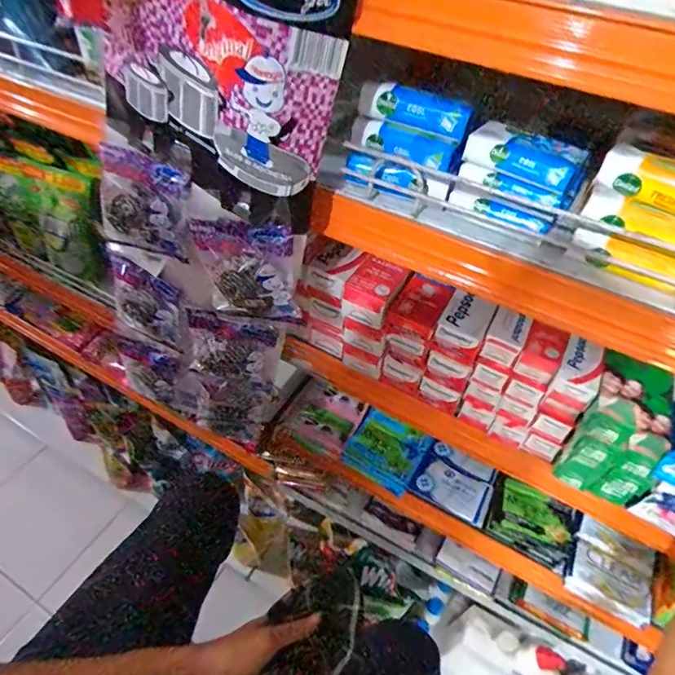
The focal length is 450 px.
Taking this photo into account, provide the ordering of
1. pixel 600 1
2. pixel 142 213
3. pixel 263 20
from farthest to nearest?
pixel 142 213
pixel 263 20
pixel 600 1

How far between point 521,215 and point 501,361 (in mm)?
137

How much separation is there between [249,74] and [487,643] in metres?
0.874

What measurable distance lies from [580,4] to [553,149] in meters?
0.091

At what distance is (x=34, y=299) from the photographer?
1.184 metres

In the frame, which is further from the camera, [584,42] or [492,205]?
[492,205]

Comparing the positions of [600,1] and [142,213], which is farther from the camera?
[142,213]

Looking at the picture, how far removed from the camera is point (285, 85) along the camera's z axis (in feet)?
0.953

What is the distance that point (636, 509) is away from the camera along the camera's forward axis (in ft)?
1.344

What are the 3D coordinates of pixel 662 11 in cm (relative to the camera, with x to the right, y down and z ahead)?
(16.1, -16.2, 22.6)

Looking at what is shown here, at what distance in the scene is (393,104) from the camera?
35.0cm

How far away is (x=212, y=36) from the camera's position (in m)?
0.292

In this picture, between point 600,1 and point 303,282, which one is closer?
point 600,1

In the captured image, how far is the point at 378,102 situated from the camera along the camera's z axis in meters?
0.352

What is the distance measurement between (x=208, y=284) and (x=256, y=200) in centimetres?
10.1

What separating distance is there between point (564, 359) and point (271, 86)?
0.313 meters

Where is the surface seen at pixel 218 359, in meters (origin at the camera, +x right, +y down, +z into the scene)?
(-0.126, 0.023, 0.482)

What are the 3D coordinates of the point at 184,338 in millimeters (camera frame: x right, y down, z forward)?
(-169, 1, 504)

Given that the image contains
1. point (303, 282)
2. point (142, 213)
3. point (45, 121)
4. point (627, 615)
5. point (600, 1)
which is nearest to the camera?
point (600, 1)

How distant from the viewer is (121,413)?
1.128m

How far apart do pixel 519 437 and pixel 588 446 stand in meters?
0.070

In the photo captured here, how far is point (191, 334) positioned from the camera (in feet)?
1.596

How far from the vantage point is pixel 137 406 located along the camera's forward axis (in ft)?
3.645
